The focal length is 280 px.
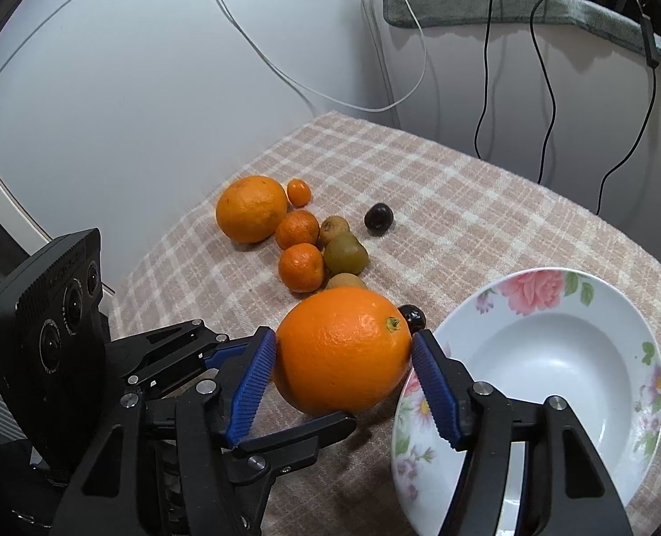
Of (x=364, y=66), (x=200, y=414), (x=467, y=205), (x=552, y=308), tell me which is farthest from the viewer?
(x=364, y=66)

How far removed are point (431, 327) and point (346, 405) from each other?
90 millimetres

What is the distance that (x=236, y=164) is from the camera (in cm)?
37.9

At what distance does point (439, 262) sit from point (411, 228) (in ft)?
0.138

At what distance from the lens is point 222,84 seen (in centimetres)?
29.7

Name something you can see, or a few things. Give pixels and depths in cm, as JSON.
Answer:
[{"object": "white flowered plate", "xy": [541, 276], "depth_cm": 13.0}, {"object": "large orange", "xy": [339, 352], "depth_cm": 10.4}]

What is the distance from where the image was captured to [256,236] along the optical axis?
0.254 metres

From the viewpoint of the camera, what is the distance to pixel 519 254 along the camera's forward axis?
176 mm

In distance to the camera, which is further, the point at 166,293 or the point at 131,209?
the point at 131,209

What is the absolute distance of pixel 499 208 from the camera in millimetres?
205

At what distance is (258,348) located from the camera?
0.101 m

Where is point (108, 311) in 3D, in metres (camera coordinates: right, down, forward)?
(-0.323, 0.065, 0.300)

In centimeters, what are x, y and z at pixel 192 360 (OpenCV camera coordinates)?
(-8.1, 5.4, 14.0)

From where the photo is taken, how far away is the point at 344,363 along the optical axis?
0.339ft

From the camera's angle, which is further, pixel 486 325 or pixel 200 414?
pixel 486 325

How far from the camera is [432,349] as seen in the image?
0.321 ft

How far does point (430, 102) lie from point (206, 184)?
0.417m

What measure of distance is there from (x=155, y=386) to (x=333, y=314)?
110mm
